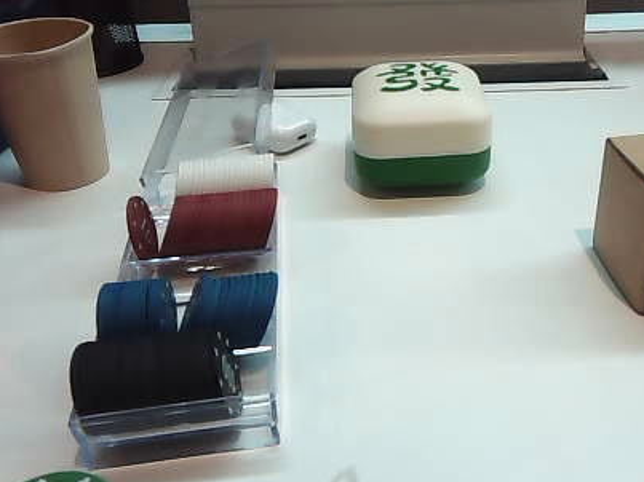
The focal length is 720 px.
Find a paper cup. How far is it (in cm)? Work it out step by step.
Pixel: (32, 63)
Opposite edges: (24, 19), (45, 189)
Apparent size = √((45 − 24)² + (189 − 19)²) = 171 px
True size ≈ 10.8 cm
Distance = focal length × true size ÷ apparent size = 720 × 10.8 ÷ 171 = 45.5 cm
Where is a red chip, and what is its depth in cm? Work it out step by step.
Pixel: (143, 233)
Opposite edges: (135, 196), (147, 257)
Apparent size = √((147 − 135)² + (257 − 196)²) = 62 px
True size ≈ 3.3 cm
Distance = focal length × true size ÷ apparent size = 720 × 3.3 ÷ 62 = 38.3 cm
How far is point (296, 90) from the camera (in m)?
0.623
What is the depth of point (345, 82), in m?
0.637
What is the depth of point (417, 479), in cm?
27.4
